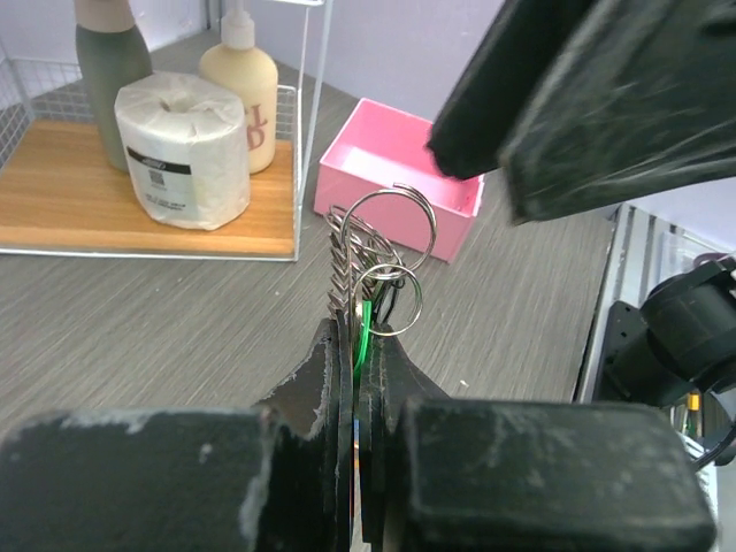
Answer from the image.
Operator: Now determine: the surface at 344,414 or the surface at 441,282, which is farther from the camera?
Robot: The surface at 441,282.
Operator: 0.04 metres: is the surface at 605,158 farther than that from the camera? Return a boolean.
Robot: True
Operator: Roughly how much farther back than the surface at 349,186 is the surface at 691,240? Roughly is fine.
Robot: ~0.16 metres.
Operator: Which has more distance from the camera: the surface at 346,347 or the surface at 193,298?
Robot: The surface at 193,298.
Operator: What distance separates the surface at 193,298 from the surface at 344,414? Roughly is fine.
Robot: ~0.36 metres.
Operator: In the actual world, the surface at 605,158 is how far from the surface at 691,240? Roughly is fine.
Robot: ~0.69 metres.
